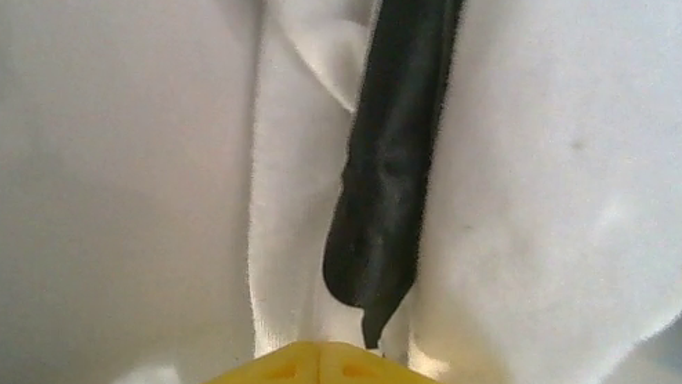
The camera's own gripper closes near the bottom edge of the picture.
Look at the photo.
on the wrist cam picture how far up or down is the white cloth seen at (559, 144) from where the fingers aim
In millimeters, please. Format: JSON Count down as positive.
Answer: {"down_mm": -34}
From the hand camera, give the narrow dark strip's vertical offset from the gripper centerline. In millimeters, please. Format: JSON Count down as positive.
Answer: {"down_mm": -41}
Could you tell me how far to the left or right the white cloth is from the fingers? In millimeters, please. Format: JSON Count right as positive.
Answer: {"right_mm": 42}
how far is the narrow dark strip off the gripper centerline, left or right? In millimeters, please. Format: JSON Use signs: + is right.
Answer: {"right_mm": 14}
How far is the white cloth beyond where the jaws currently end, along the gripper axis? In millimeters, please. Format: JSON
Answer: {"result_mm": 20}
